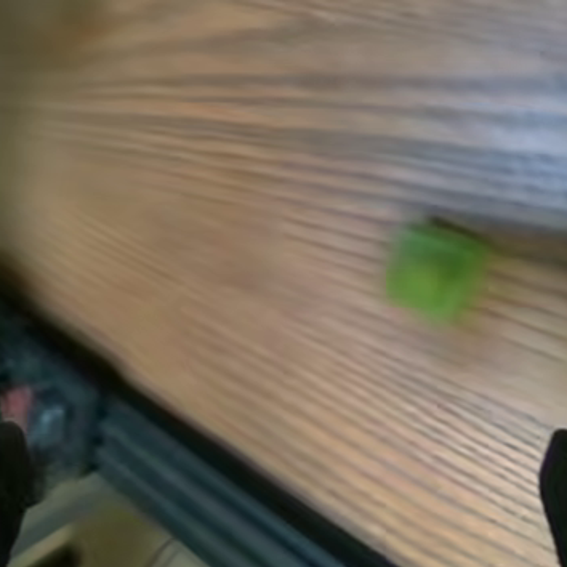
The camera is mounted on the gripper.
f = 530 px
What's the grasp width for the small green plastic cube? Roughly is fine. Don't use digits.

Thirty-one millimetres

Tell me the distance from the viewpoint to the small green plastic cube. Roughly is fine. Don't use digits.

One hundred eighty-seven millimetres

